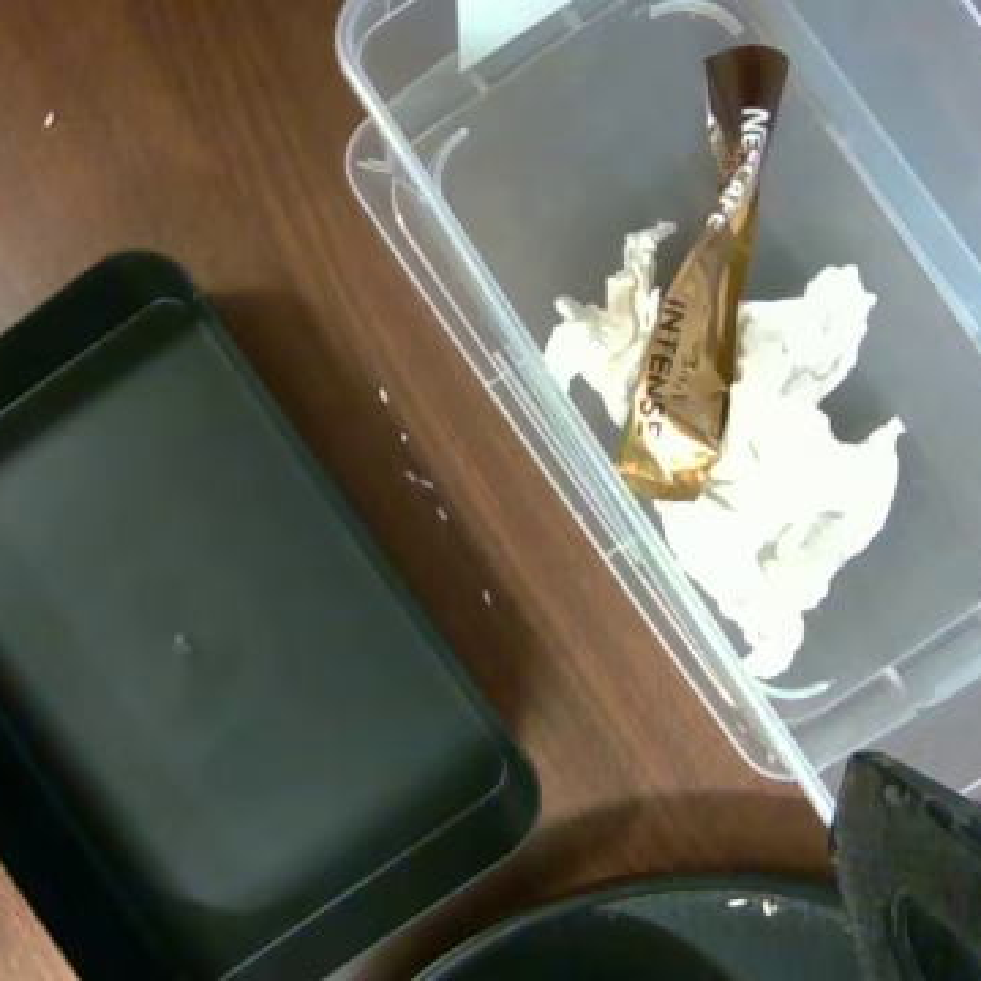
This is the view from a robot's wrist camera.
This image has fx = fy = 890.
### To centre the shallow black tray at (148,641) in the next shot, should the wrist yaw left or right?
left

### To spot the brown stick packet at (674,431) near the end of an edge-to-edge sweep of the photo, should the sweep begin at the left or right edge?
left

### If the camera pans left, does the brown stick packet at (674,431) leave the frame earlier or later than whatever is at the centre right now?
earlier

